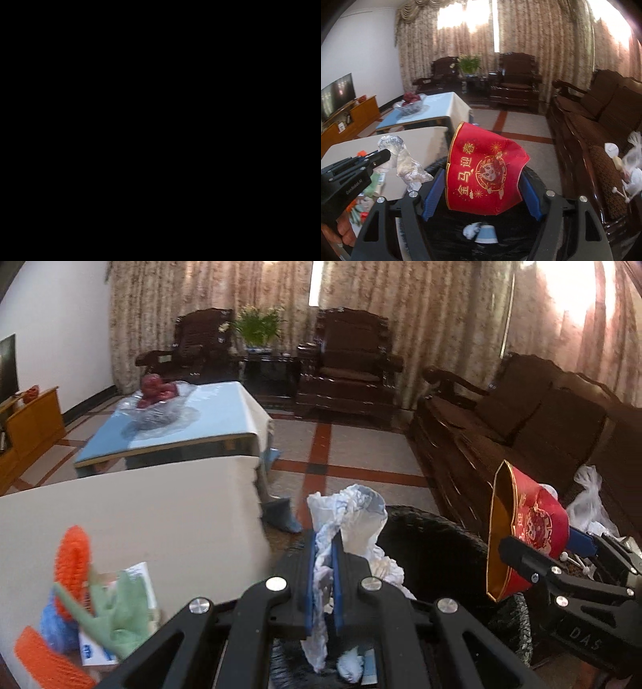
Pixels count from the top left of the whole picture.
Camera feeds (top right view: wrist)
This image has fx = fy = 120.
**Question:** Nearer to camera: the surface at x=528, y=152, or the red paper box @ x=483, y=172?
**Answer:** The red paper box @ x=483, y=172

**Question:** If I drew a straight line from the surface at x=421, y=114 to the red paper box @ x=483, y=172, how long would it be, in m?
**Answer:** 0.725 m

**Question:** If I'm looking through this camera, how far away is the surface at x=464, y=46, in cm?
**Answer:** 213.6 cm

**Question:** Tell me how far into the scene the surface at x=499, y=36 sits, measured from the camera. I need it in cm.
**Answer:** 186.0 cm

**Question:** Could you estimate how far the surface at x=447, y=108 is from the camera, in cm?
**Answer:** 74.5 cm

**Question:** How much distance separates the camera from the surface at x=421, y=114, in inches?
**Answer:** 27.8 in

